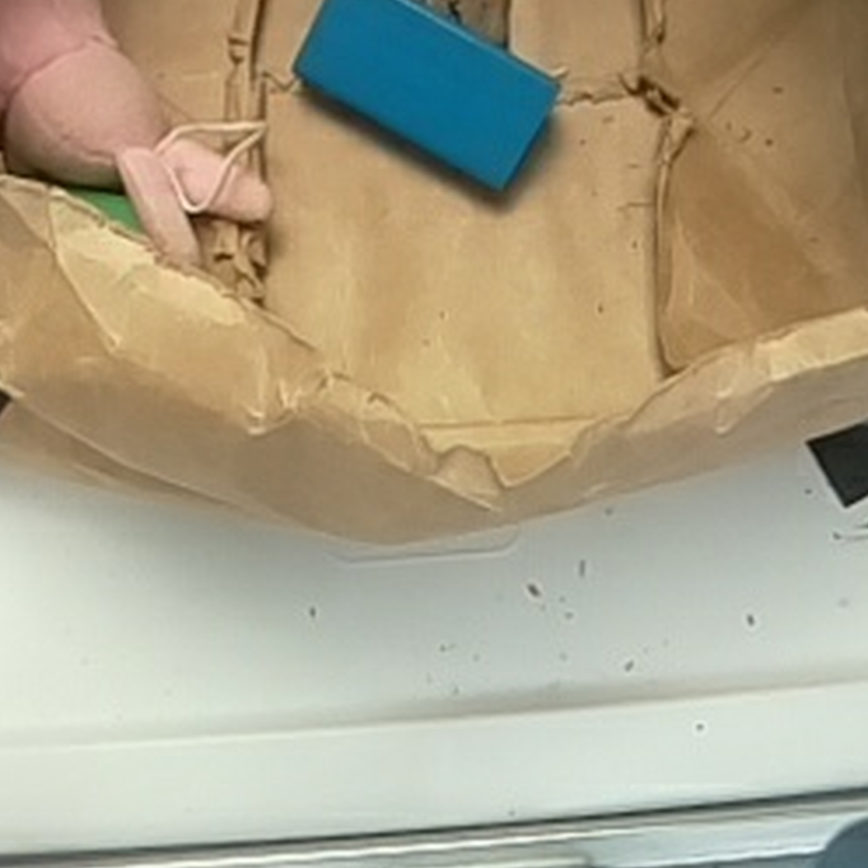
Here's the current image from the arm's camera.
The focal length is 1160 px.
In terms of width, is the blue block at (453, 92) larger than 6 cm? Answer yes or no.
No
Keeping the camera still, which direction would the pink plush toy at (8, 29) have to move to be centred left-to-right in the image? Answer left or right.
Right
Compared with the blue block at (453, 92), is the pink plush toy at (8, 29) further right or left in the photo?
Left
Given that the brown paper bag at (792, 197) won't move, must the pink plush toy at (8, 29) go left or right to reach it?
Right
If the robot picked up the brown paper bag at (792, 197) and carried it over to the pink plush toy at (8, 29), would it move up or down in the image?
Up
